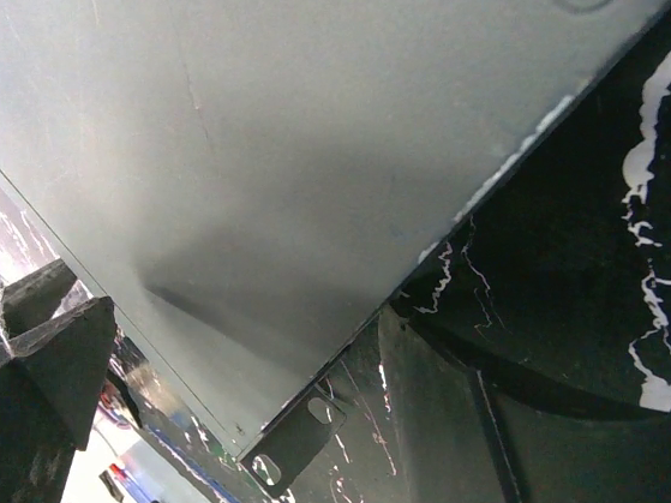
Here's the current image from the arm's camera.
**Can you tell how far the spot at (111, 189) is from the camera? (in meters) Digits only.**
0.14

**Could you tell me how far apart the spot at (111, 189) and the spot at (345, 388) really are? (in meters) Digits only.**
0.11

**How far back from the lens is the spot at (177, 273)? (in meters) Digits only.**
0.14

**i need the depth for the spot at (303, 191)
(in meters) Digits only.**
0.09

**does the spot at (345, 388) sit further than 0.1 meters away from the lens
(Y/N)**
Y

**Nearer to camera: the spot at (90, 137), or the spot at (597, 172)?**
spot at (597, 172)

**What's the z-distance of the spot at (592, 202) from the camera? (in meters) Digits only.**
0.10

